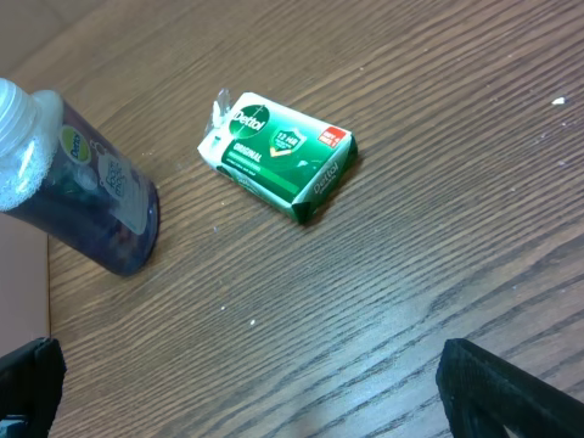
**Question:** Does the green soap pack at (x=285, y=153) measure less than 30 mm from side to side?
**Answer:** Nope.

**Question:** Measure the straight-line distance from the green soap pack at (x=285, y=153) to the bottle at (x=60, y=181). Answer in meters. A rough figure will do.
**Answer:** 0.12 m.

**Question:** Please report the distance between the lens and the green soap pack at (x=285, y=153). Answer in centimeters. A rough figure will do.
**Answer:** 22 cm.

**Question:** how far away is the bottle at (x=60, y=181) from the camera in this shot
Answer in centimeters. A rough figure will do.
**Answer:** 20 cm.

